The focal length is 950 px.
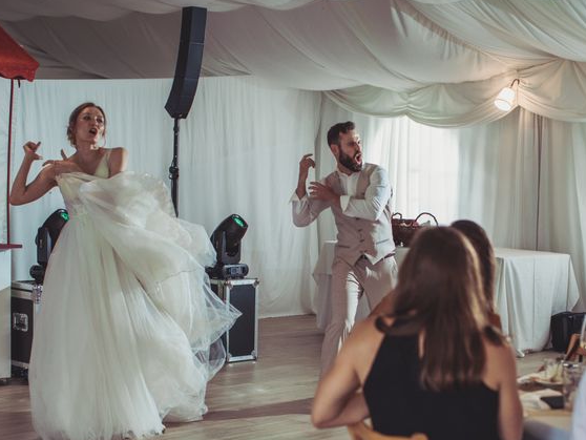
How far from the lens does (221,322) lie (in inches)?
214

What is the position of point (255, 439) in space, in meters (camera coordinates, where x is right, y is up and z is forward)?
(-0.19, -1.15, 4.93)

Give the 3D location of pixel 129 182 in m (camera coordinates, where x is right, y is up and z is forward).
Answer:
(-0.89, 0.21, 5.16)

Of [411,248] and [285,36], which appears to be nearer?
[411,248]

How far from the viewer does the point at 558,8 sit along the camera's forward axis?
605 cm

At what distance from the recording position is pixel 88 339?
4.83 meters

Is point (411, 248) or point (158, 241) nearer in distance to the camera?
point (411, 248)

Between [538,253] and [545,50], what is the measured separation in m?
1.79

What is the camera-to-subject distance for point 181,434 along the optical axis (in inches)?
196

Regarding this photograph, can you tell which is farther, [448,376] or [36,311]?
[36,311]

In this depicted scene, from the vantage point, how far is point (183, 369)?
5.15 metres

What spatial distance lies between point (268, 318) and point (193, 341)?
4561 mm

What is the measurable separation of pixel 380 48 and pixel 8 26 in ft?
12.0

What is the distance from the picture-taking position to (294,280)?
10.3m

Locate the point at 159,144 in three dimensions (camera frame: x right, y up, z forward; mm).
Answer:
(-1315, 742, 9296)

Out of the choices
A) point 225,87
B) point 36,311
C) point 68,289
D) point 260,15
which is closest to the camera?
point 68,289

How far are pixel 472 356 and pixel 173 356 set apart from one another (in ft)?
10.2

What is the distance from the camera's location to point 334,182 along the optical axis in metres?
5.71

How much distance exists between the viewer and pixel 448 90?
8.84 metres

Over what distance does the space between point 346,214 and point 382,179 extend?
0.98 feet

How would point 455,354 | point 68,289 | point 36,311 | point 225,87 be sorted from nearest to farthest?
1. point 455,354
2. point 68,289
3. point 36,311
4. point 225,87

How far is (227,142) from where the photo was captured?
975cm

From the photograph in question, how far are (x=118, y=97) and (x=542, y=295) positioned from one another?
430cm
